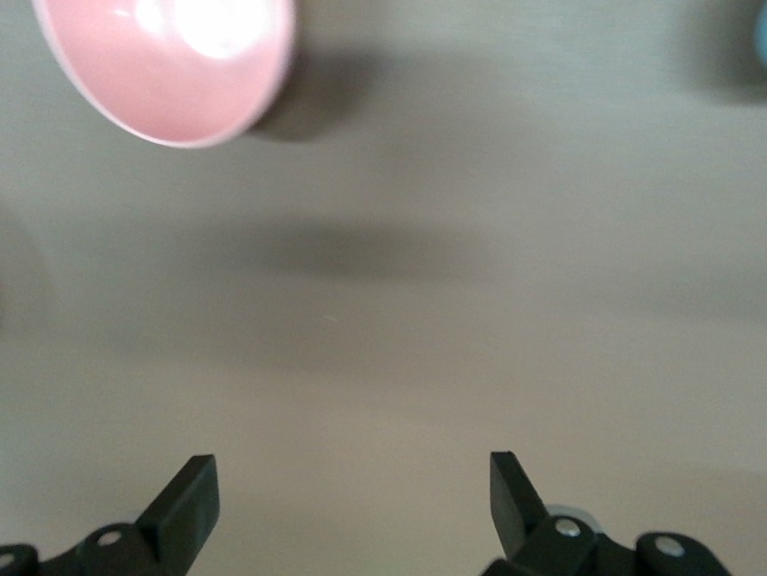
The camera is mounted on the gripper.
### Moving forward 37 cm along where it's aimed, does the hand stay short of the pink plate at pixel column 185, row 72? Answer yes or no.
No.

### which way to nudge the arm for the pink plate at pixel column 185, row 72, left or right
left

